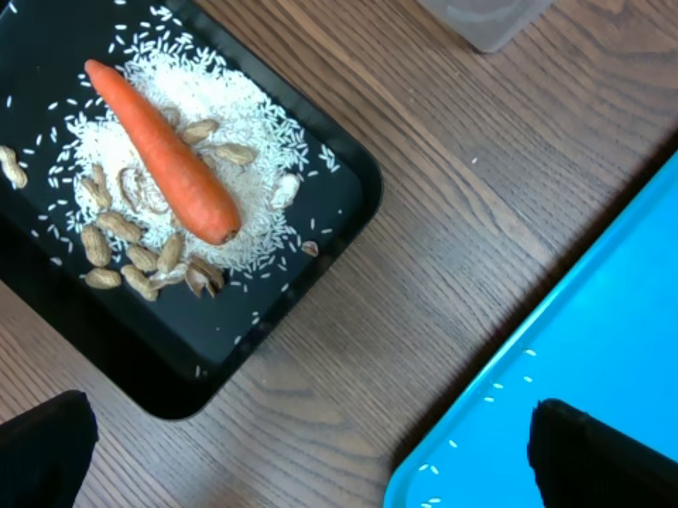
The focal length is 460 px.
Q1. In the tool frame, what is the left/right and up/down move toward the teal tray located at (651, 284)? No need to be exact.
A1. You'd move 189 millimetres to the right and 54 millimetres down.

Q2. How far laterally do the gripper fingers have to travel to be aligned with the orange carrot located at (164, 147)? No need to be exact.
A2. Maybe 79 millimetres to the left.

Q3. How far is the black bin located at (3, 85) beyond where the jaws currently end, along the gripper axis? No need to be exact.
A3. Estimated 228 millimetres.

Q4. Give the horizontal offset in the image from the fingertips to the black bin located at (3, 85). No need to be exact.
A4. About 192 millimetres to the left, I think.

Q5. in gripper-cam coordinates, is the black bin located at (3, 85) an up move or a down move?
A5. Looks like up.

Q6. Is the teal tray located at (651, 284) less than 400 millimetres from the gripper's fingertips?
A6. Yes.

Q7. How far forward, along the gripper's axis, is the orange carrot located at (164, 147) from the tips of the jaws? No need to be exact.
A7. Something like 173 millimetres.

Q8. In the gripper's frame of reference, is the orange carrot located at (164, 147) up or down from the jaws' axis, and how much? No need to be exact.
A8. About 16 millimetres up.

